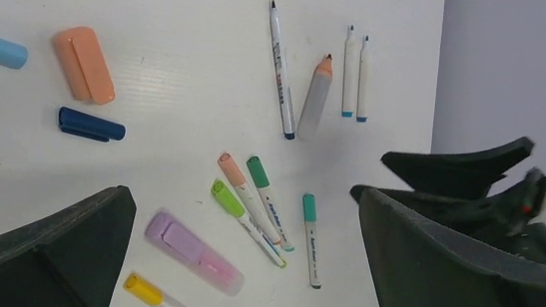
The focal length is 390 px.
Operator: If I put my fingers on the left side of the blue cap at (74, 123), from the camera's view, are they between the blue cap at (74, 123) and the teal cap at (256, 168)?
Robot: no
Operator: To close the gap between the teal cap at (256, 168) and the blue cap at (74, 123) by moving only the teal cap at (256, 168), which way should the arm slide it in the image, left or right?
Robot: left
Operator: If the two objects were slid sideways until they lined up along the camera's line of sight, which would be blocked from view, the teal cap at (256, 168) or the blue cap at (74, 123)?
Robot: the teal cap
